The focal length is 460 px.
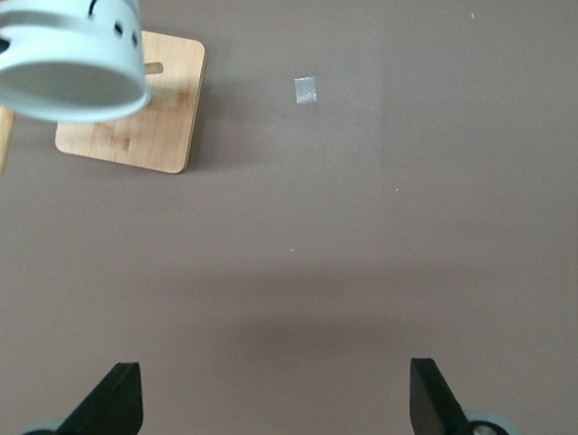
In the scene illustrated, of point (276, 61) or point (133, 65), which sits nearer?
point (133, 65)

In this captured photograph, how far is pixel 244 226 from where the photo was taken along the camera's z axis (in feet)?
1.84

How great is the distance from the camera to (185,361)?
583 mm

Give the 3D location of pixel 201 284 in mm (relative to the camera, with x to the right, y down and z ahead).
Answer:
(-107, 82, 571)

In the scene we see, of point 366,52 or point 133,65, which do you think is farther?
point 366,52

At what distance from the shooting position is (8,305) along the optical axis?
59.1 cm

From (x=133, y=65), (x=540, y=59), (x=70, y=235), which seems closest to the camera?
(x=133, y=65)

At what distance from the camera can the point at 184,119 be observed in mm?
546

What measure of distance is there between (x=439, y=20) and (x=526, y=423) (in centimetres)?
50.4

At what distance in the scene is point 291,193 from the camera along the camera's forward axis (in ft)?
1.81

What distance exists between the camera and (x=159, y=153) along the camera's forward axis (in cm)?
55.3

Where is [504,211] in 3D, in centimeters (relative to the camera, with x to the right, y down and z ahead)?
(26.0, -0.7, 53.8)

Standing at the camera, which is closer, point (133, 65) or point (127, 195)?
point (133, 65)

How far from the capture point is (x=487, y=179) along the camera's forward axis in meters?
0.54

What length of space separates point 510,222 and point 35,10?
0.51 m

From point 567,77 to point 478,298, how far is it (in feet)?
0.94

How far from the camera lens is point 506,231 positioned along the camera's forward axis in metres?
0.54

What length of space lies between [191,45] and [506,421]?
1.966 feet

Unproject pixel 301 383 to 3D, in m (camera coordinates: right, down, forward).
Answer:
(0.017, 0.206, 0.576)

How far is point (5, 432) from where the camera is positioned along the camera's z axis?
60.7cm

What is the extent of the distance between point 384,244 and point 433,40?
24.9cm

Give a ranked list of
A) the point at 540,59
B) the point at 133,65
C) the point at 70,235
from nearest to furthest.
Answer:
the point at 133,65 → the point at 540,59 → the point at 70,235

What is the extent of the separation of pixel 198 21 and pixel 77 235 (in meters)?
0.30
